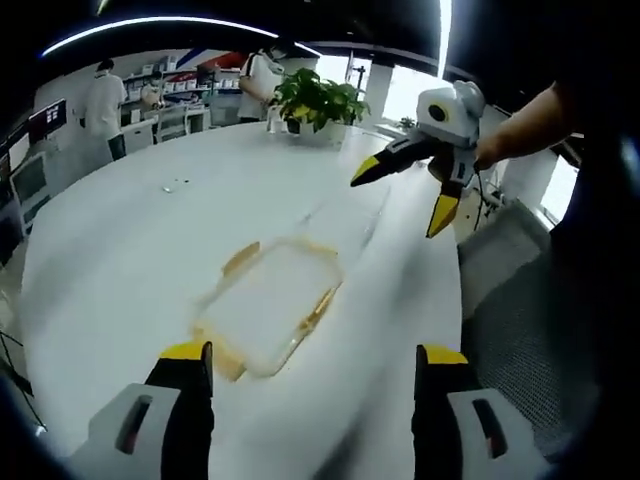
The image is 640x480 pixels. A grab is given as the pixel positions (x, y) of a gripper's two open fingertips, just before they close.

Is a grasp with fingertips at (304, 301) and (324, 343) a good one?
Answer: Yes

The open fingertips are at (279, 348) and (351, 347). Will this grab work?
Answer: No

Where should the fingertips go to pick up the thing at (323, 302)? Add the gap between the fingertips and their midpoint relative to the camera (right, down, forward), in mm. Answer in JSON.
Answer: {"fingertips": [[303, 311], [325, 330]], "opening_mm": 30, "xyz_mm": [-3, 73, 202]}

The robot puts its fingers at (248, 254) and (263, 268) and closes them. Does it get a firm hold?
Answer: Yes

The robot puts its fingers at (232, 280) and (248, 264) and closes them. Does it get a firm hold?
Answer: No

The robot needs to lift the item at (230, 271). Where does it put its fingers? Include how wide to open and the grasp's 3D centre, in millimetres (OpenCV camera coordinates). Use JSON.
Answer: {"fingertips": [[215, 274], [245, 288]], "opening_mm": 42, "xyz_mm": [-97, 38, 219]}

